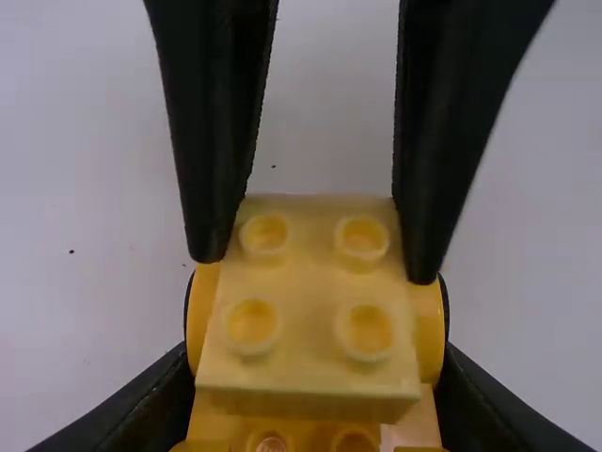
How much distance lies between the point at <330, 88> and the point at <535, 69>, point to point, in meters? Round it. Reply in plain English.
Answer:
The estimated distance from the point at <535, 69> to the point at <330, 88> is 0.11 m.
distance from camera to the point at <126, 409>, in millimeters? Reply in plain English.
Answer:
Looking through the camera, the point at <126, 409> is about 62 mm away.
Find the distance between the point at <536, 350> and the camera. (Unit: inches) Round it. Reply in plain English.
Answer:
The point at <536, 350> appears at a camera distance of 4 in.
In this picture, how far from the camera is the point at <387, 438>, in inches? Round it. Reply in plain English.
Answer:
The distance between the lens and the point at <387, 438> is 3 in.
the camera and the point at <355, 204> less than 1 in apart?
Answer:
no
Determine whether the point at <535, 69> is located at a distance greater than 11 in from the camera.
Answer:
no
